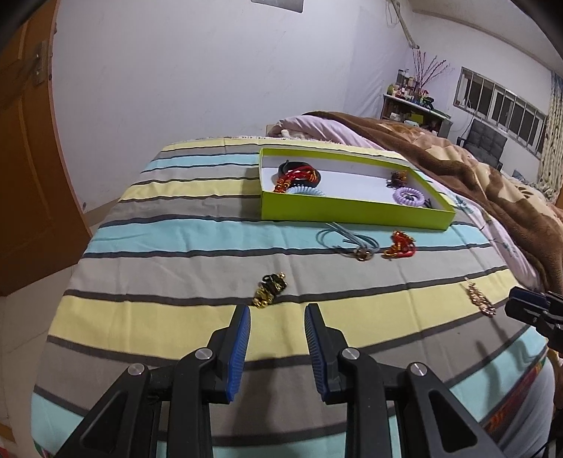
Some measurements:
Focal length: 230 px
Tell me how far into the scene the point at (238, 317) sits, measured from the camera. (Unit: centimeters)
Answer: 10.2
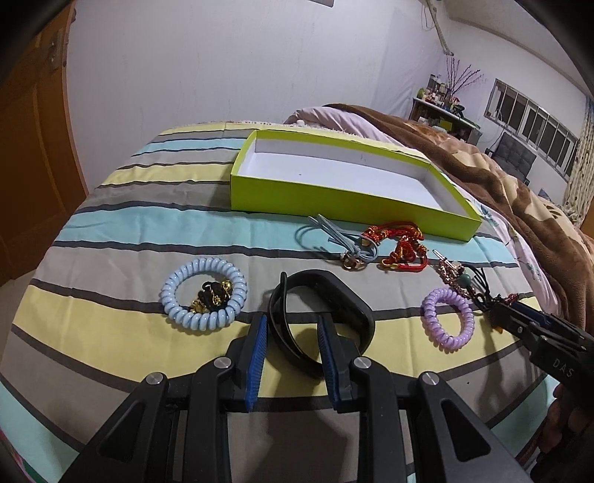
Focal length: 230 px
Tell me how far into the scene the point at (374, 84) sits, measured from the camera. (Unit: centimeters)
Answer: 136.6
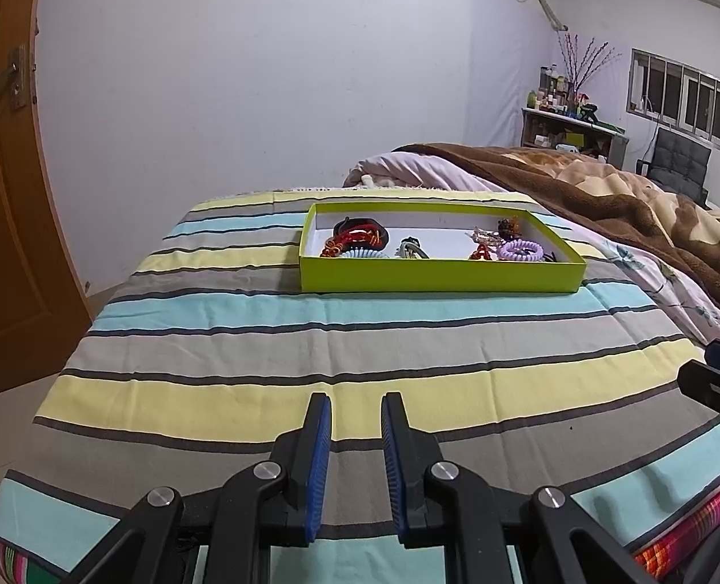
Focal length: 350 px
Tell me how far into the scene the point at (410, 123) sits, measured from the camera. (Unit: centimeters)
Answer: 163.5
